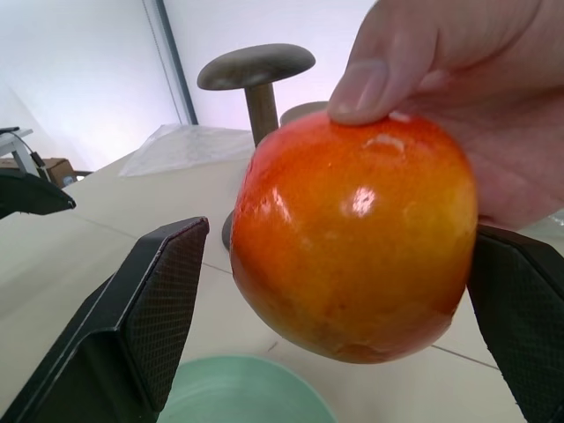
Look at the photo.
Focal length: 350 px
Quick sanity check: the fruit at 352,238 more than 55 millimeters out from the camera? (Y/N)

Y

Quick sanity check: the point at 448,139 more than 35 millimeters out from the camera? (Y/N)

Y

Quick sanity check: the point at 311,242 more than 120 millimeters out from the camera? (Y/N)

N

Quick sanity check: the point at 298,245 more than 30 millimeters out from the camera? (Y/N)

Y

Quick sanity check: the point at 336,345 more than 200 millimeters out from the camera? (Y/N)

N

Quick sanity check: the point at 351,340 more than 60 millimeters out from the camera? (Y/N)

Y

